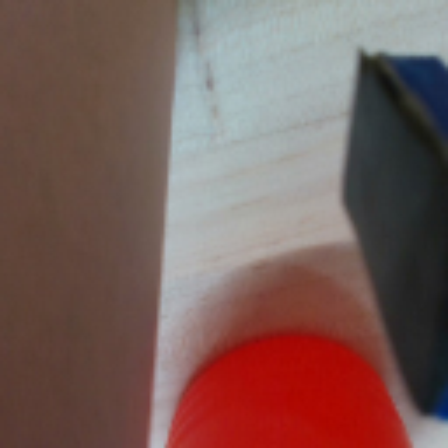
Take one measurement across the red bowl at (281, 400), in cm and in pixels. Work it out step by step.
Physical size ≈ 7.0 cm
Edge pixels: (187, 390), (386, 390)
Apparent size = 386 - 187 = 199 px
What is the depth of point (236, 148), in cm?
11.9
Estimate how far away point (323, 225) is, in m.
0.132
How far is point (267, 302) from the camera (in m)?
0.147
